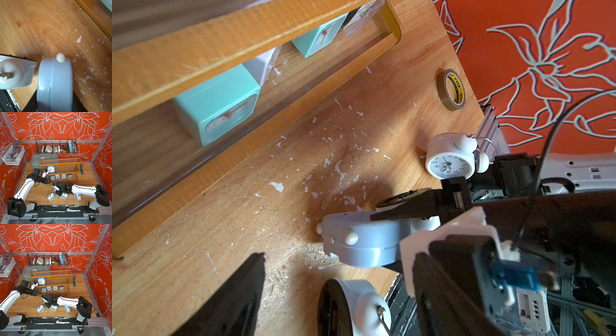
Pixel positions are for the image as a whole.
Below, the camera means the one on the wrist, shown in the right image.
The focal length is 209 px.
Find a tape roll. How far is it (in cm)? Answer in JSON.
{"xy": [451, 90], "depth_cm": 54.2}
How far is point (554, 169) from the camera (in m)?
0.40
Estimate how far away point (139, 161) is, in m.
0.19
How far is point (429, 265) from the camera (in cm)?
7.9
